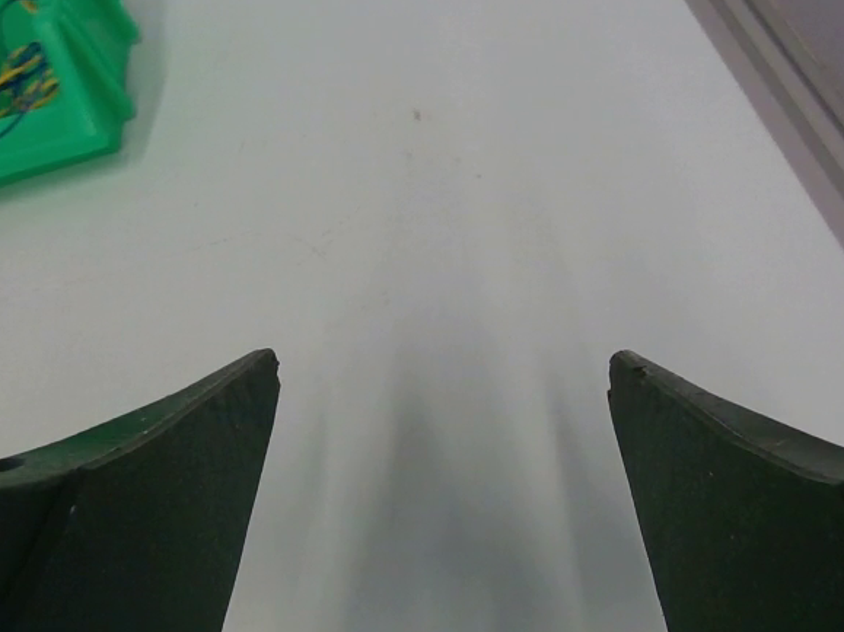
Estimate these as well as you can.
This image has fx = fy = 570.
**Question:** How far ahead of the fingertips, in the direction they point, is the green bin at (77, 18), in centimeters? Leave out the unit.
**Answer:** 24.5

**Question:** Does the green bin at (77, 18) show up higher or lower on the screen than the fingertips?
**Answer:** higher

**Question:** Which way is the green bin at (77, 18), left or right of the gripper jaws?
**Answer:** left

